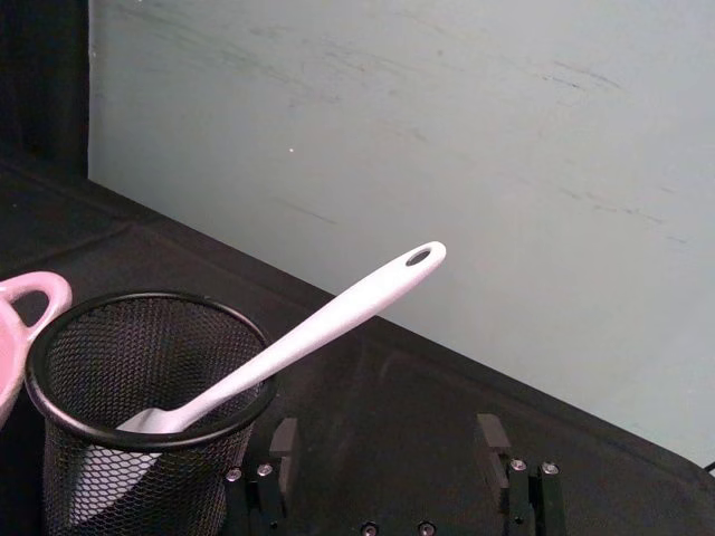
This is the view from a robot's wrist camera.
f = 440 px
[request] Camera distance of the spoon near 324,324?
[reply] 16.6 centimeters, roughly.
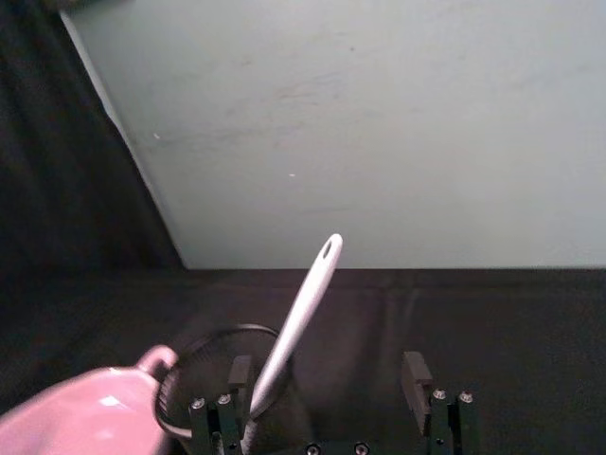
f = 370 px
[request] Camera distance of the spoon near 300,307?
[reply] 20.7 centimeters, roughly.
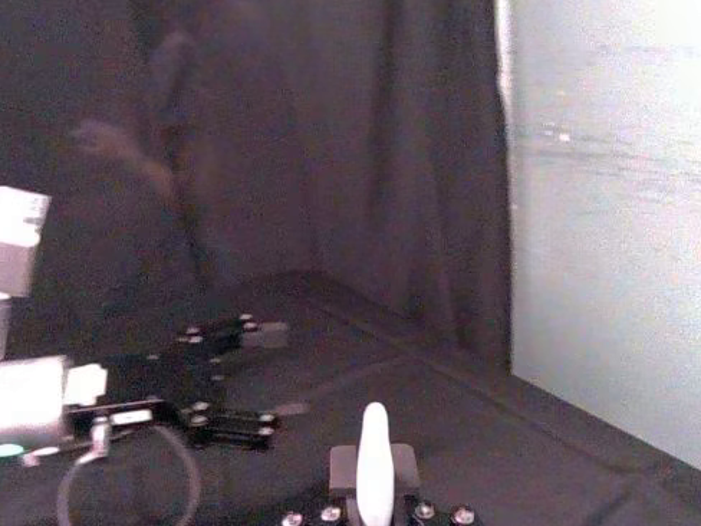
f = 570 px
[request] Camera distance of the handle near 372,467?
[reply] 13.6 centimeters, roughly.
